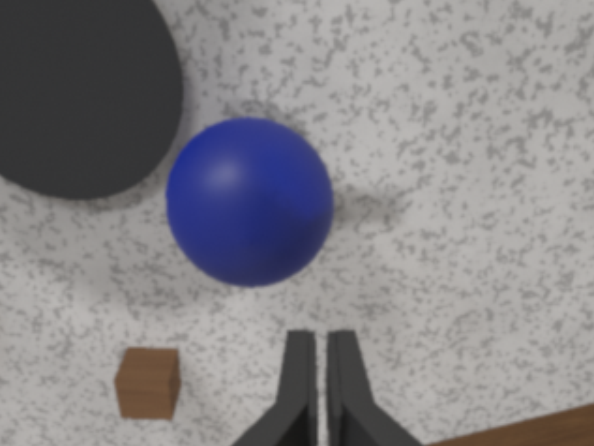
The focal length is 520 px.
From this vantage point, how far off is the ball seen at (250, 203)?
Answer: 177mm.
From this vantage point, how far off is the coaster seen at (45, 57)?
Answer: 216mm.
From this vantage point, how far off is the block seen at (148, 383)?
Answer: 257mm.
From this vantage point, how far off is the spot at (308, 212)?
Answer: 186mm.
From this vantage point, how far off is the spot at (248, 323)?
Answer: 275mm.
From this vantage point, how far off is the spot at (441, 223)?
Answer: 251mm.
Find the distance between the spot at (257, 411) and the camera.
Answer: 303mm.
